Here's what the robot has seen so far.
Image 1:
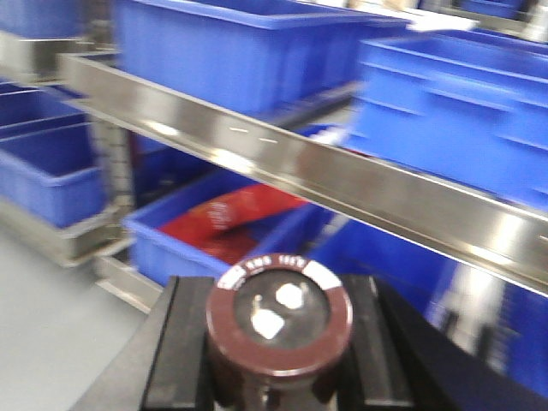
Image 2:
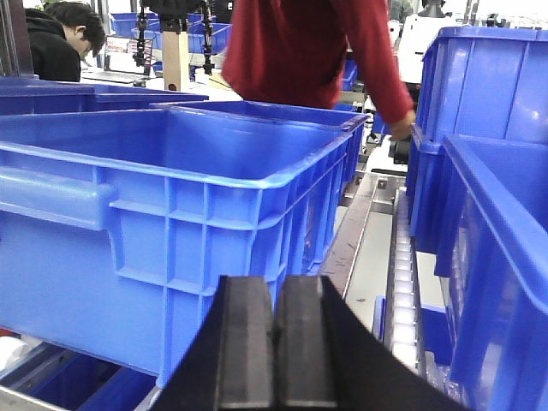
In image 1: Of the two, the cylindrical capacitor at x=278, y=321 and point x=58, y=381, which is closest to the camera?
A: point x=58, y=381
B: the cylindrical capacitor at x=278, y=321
B

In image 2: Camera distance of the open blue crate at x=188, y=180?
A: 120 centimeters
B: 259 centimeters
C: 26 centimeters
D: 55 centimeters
C

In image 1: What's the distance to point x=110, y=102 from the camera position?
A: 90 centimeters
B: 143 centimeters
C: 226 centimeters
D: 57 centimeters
A

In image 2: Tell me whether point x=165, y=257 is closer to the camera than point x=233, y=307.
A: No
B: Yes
A

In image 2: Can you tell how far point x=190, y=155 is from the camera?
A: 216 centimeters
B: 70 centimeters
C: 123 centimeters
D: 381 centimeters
B

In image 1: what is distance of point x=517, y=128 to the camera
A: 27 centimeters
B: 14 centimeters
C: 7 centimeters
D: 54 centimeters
D

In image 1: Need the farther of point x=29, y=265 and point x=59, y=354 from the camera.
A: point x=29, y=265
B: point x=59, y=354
A

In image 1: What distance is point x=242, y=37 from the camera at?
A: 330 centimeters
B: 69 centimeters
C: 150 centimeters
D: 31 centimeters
B

